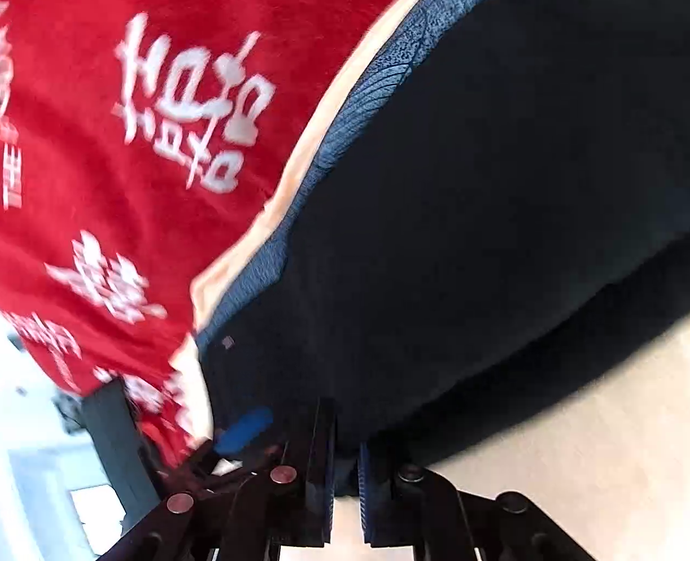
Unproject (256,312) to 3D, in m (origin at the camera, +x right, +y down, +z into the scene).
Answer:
(-0.078, 0.028, 0.290)

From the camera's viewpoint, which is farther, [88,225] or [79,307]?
[79,307]

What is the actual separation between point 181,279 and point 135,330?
0.665 ft

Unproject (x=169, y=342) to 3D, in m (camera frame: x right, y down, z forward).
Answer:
(-0.343, 0.113, 0.585)

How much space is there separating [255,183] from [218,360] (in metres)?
0.189

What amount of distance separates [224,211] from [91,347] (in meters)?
0.575

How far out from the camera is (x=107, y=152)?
0.261 m

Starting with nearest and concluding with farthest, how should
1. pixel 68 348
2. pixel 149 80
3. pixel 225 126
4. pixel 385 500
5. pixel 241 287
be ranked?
pixel 385 500 < pixel 149 80 < pixel 225 126 < pixel 241 287 < pixel 68 348

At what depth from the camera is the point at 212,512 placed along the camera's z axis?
64mm

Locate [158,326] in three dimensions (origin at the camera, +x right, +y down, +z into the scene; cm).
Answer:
(-32.8, 7.2, 52.3)

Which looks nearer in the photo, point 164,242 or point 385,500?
point 385,500

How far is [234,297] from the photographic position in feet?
1.082

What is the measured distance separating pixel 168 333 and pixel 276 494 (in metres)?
0.577

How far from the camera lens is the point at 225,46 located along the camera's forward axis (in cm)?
17.6

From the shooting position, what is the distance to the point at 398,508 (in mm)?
72

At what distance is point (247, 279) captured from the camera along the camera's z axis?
12.26 inches

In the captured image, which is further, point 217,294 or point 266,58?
point 217,294

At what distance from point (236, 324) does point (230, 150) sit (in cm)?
16.6

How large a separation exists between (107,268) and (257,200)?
0.845ft

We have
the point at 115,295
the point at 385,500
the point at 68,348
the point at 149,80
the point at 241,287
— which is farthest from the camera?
the point at 68,348

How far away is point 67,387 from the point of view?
1016 millimetres

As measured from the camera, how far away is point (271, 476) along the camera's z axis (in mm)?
72

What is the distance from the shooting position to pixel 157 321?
51.2 cm
